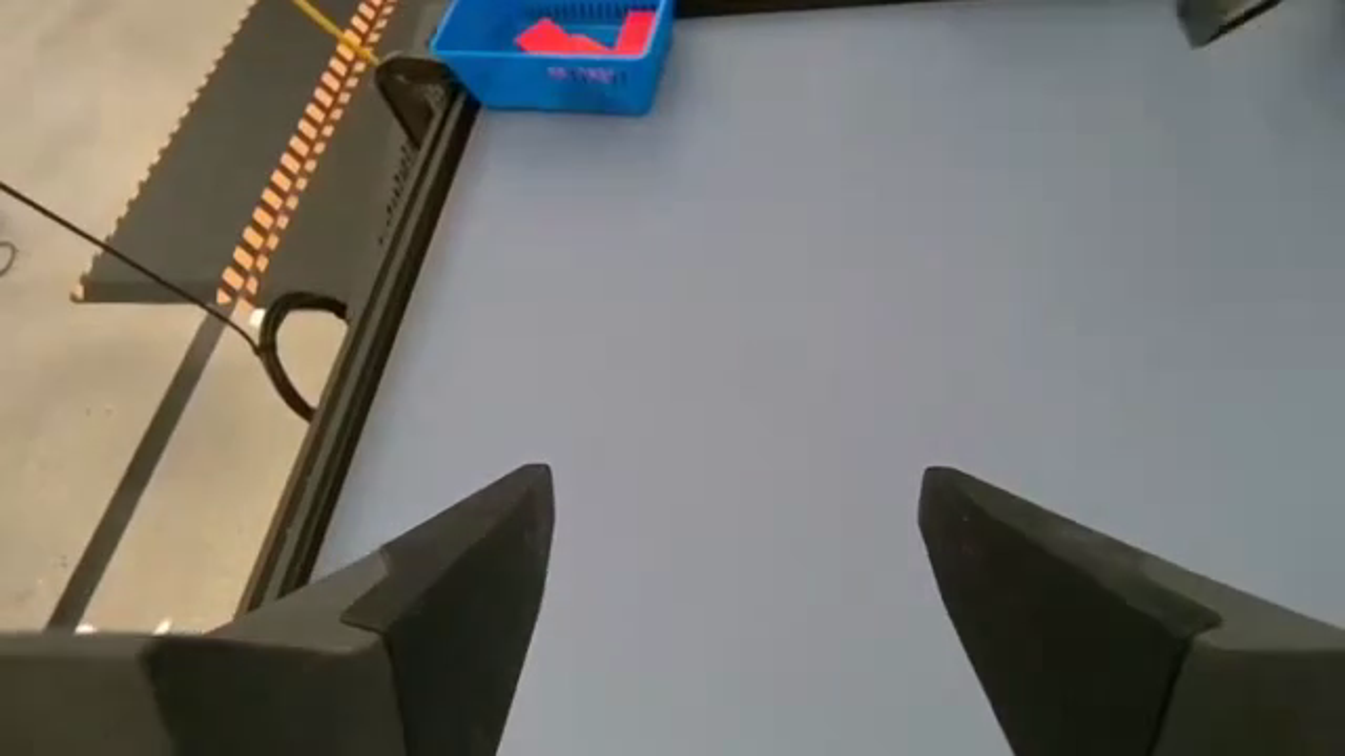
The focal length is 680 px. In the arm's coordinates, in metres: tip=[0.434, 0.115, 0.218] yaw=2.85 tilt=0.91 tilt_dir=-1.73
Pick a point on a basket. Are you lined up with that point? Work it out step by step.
Basket: pixel (515, 80)
Spot straight below the gripper: (789, 689)
Gap right in the image ~ -0.149 m
Gap up in the image ~ 0.371 m
Image right, in the arm's axes = (cos(yaw), sin(yaw)) = (cos(2.85), sin(2.85)) = (-0.958, 0.287)
Image up, in the arm's axes = (-sin(yaw), cos(yaw)) = (-0.287, -0.958)
Move = gap right * image right + gap up * image up = -0.149 * (-0.958, 0.287) + 0.371 * (-0.287, -0.958) = (0.036, -0.398) m
Goal = tip + move = (0.434, 0.115) + (0.036, -0.398) = (0.470, -0.283) m
Length of the move = sqrt(0.036**2 + (-0.398)**2) = 0.400 m
Lined up (within 0.02 m)? 0.400 >= 0.02, so no
